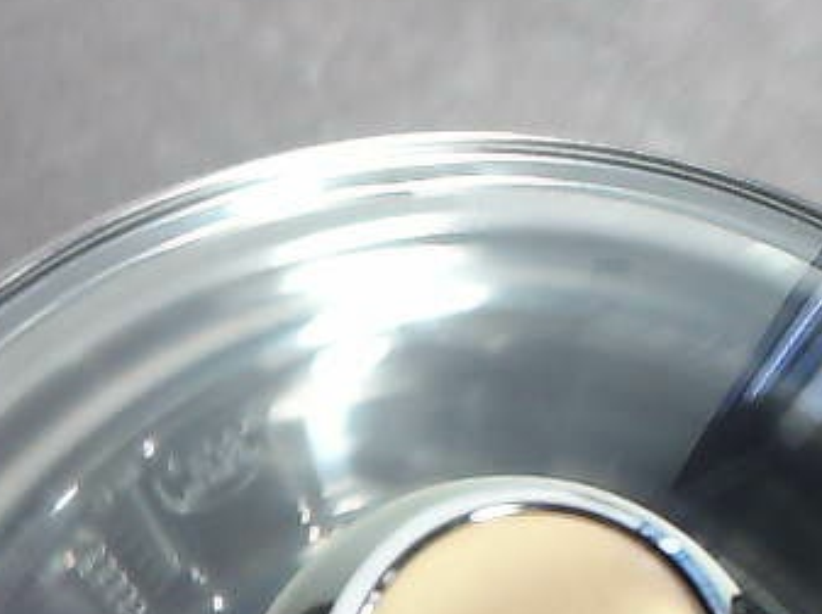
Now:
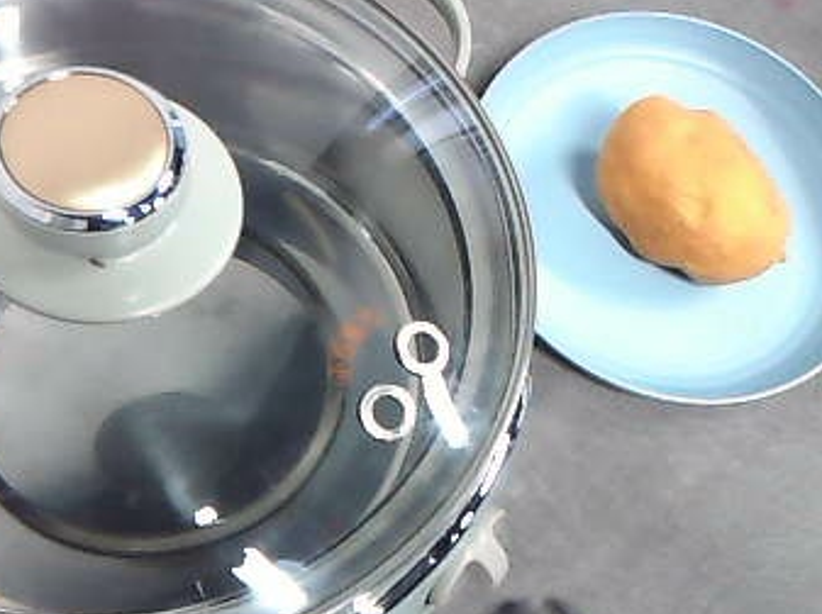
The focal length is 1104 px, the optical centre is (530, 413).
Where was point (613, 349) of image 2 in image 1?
out of view
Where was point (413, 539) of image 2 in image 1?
out of view
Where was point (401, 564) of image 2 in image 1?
out of view
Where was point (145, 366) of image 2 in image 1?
out of view
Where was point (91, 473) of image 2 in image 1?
out of view
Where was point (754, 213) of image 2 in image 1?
out of view
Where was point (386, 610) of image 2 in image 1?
out of view
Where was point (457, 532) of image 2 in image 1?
out of view
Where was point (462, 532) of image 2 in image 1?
out of view
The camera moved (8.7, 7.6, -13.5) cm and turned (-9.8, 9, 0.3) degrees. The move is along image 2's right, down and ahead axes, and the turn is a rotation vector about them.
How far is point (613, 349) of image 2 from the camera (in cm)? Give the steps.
Same point in image 1: out of view, so can't triangulate
Depth by eye: about 48.5 cm
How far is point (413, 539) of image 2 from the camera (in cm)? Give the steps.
Same point in image 1: out of view, so can't triangulate
Depth by eye: about 31.6 cm
